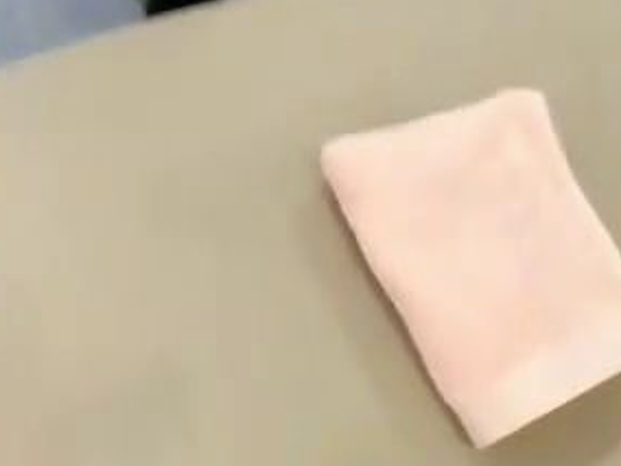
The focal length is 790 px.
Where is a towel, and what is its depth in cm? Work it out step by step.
Pixel: (521, 303)
Endpoints: (420, 118), (575, 398)
Span in pixels = sqrt((575 - 420)^2 + (398 - 118)^2) = 320 px
True span ≈ 24.2 cm
Depth = focal length * true span / span in pixels = 790 * 24.2 / 320 = 59.7 cm
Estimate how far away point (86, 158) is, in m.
0.551
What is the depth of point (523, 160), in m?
0.627
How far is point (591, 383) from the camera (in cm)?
55.9
